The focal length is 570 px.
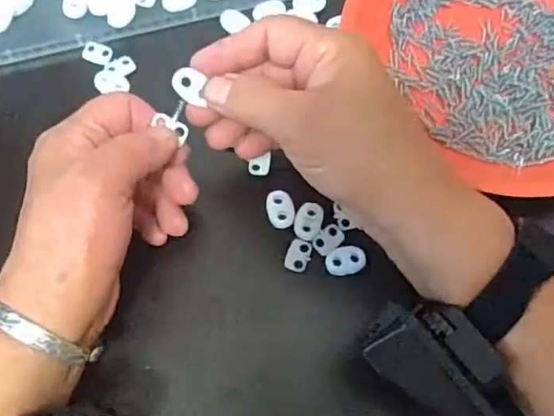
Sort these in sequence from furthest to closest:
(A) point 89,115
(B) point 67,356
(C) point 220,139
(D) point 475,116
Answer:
1. (D) point 475,116
2. (C) point 220,139
3. (A) point 89,115
4. (B) point 67,356

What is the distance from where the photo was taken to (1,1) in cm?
36.9

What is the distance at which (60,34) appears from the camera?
1.213 ft

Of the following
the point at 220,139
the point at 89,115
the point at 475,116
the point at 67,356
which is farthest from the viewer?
the point at 475,116

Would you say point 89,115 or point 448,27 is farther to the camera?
point 448,27

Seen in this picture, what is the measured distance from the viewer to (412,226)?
248mm

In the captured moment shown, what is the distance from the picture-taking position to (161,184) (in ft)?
0.99

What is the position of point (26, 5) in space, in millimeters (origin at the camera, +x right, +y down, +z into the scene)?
(-164, -133, 374)

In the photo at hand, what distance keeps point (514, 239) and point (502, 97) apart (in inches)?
5.70

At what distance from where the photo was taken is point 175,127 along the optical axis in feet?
0.94

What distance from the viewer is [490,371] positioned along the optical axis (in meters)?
0.24

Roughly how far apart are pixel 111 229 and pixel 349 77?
0.397 feet

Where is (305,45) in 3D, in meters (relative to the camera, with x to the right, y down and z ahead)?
(0.013, -0.075, 0.264)

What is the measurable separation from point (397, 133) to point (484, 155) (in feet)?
0.40

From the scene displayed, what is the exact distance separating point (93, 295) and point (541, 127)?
0.28 meters

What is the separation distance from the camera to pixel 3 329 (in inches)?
9.09

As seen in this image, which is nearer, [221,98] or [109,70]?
[221,98]

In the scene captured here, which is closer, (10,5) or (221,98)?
(221,98)

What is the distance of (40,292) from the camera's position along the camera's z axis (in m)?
0.23

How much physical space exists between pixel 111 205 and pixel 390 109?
0.13 metres

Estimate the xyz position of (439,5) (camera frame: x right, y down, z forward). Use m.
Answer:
(0.111, -0.138, 0.388)

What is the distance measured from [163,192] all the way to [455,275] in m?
0.15

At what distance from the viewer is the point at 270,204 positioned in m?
0.33
